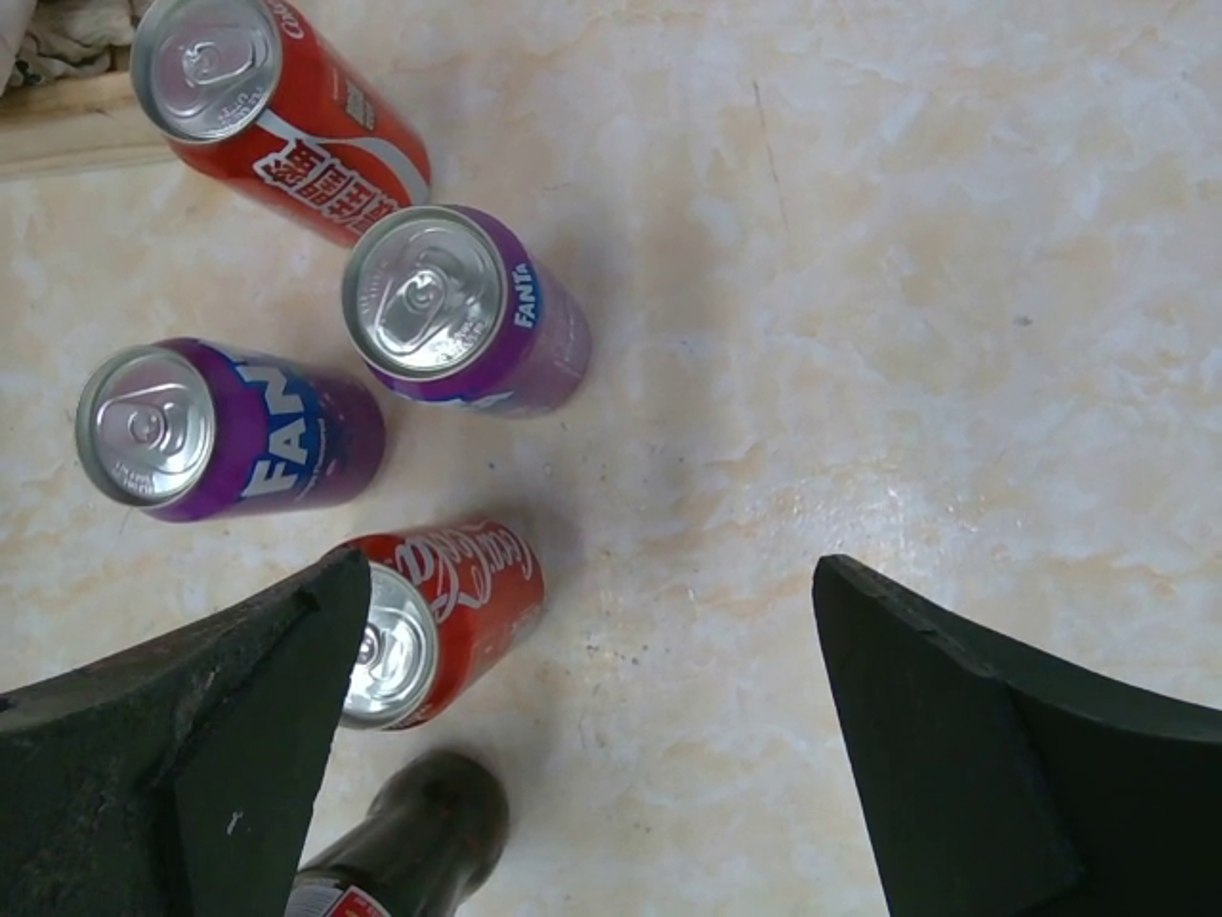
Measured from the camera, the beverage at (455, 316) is 23 centimeters away.
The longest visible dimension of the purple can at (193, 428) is 12 centimeters.
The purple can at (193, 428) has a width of 6 centimeters.
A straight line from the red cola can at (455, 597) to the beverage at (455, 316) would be 9 centimeters long.
